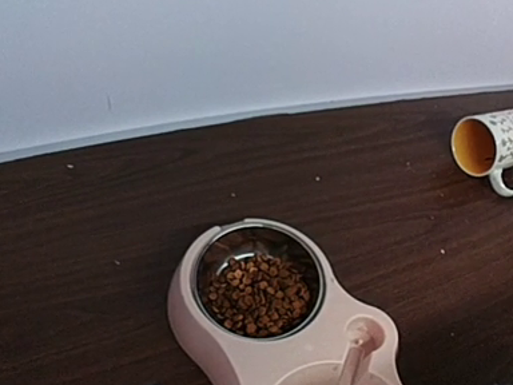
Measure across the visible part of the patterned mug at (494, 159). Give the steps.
Real size: about 11.1 cm
Edges: (494, 112), (494, 190)
Size in pixels = 190 - 112 = 78 px
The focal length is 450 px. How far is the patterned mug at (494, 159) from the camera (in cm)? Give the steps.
Distance = focal length * real size / size in pixels = 450 * 11.1 / 78 = 64.0 cm
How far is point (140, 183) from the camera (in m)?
0.49
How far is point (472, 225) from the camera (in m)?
0.57
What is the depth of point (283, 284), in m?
0.40
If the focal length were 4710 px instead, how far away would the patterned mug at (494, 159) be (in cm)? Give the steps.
Distance = focal length * real size / size in pixels = 4710 * 11.1 / 78 = 670.3 cm
